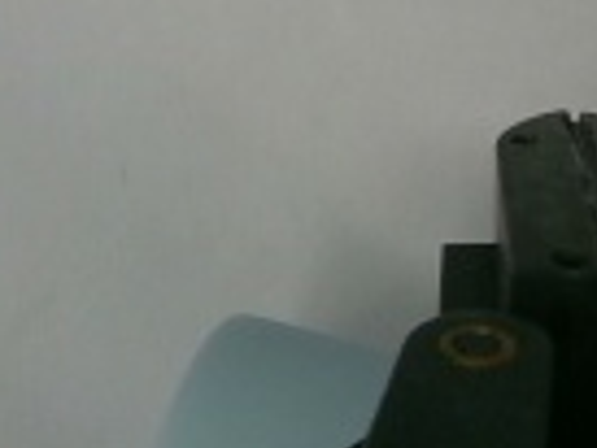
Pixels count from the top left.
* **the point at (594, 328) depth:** 2.9 inches
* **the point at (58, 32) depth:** 5.5 inches
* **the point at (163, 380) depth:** 4.7 inches
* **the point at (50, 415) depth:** 5.1 inches
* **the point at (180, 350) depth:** 4.7 inches
